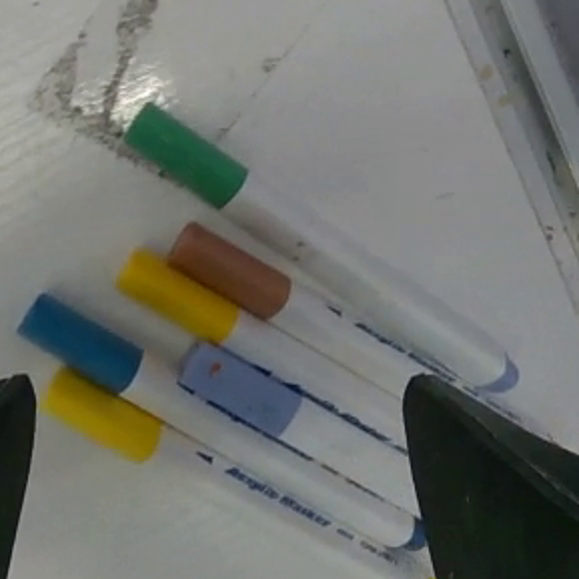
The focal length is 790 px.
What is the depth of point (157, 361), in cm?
20.4
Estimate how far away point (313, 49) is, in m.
0.205
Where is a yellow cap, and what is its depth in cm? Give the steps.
Pixel: (149, 277)
Edges: (124, 264), (231, 328)
Apparent span = √((231 - 124)² + (328 - 264)²) = 125 px
Real span ≈ 3.1 cm
Distance = focal length · real span / apparent span = 790 · 3.1 / 125 = 19.6 cm
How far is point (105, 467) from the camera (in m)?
0.207
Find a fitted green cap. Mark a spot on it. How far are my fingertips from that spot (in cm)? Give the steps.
Where the fingertips would meet: pixel (217, 364), depth ≈ 14.9 cm
Fitted green cap: pixel (171, 145), depth ≈ 19.5 cm
Forward = object depth - fingertip depth = 19.5 - 14.9 = 4.6 cm
Right of the fingertips ≈ -1.2 cm
Down from the fingertips ≈ -4.8 cm
Distance = √(forward² + right² + down²) = √(4.6² + (-1.2)² + (-4.8)²) = 6.8 cm
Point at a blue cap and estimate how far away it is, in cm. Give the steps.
Pixel: (91, 347)
Edges: (29, 312), (134, 375)
Apparent span = √((134 - 29)² + (375 - 312)²) = 122 px
Real span ≈ 3.0 cm
Distance = focal length · real span / apparent span = 790 · 3.0 / 122 = 19.4 cm
